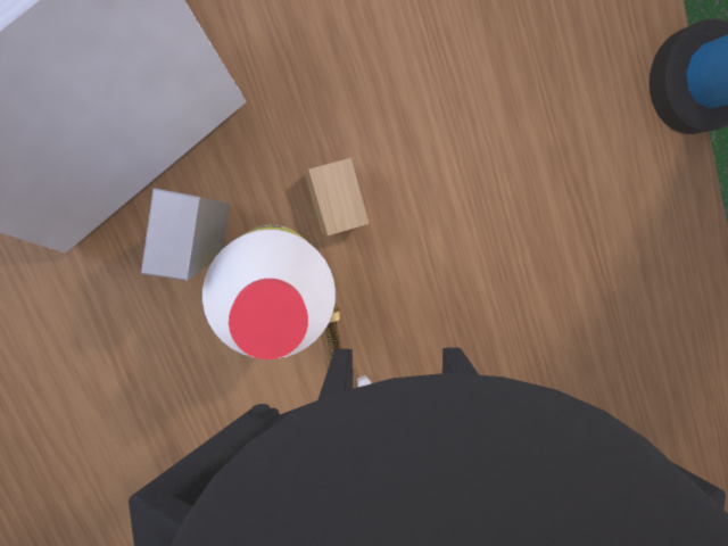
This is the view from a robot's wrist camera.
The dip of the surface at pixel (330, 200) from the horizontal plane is 0°.
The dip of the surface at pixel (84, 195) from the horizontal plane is 67°.
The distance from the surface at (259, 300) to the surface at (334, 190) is 0.16 m.
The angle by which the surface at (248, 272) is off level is 62°.
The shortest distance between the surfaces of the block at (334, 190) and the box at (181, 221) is 0.06 m.
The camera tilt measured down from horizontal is 77°.
